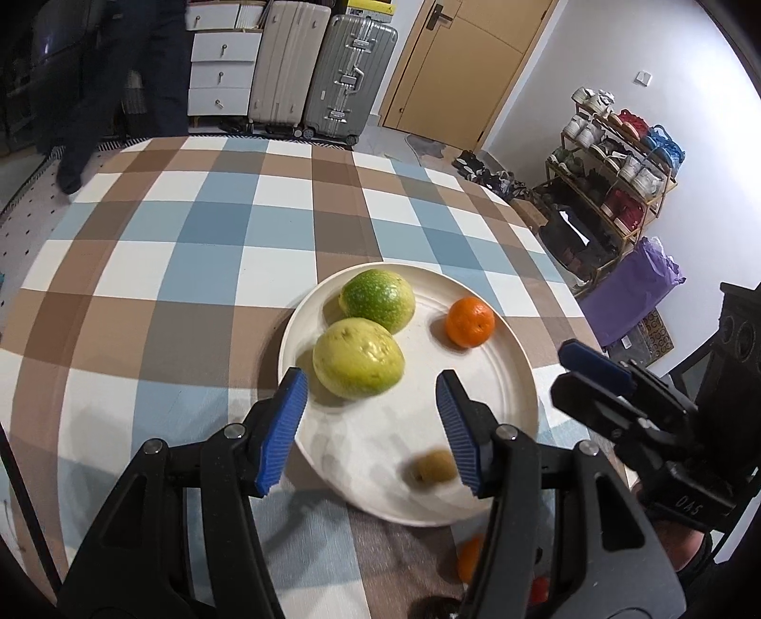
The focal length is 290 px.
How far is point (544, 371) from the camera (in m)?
0.259
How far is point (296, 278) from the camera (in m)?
0.234
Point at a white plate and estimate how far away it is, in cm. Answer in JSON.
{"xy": [360, 445], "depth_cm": 16.3}
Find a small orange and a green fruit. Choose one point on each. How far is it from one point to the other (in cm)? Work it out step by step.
Small orange: pixel (469, 325), depth ≈ 21.8 cm
Green fruit: pixel (357, 360), depth ≈ 15.1 cm
Difference in the image plane ≈ 8.3 cm
Depth difference = 21.8 − 15.1 = 6.7 cm
Straight-line distance = √(difference in the image plane² + depth difference²) = √(8.3² + 6.7²) = 10.7 cm
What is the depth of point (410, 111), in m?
1.832
